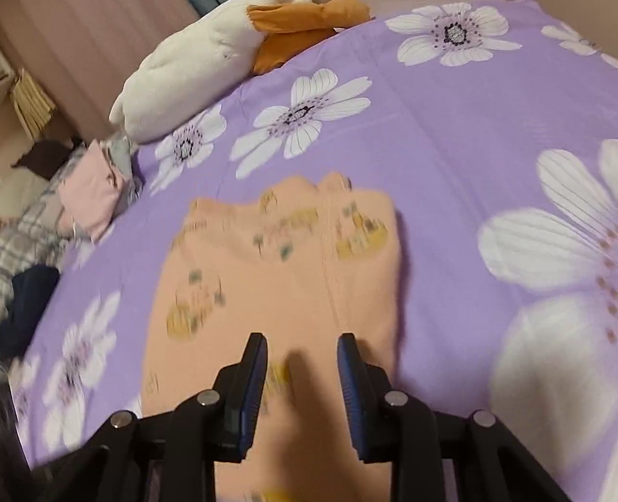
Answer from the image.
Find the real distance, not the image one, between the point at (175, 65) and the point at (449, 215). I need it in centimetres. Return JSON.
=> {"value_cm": 60.3}
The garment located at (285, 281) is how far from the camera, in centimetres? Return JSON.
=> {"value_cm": 16.8}
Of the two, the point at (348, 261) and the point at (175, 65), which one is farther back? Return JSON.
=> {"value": "point at (175, 65)"}
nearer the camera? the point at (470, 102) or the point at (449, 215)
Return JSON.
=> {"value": "point at (449, 215)"}
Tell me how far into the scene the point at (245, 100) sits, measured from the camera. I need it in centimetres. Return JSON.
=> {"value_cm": 52.0}
